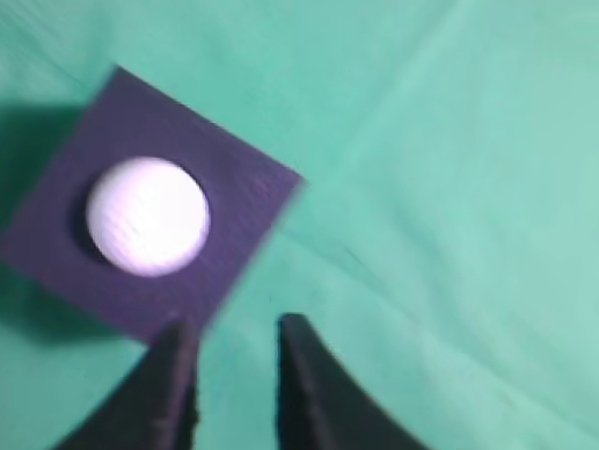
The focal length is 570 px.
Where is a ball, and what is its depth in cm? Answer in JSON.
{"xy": [147, 216], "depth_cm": 20.1}
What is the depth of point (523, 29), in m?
0.297
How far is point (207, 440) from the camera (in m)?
0.072
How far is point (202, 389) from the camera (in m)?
0.085
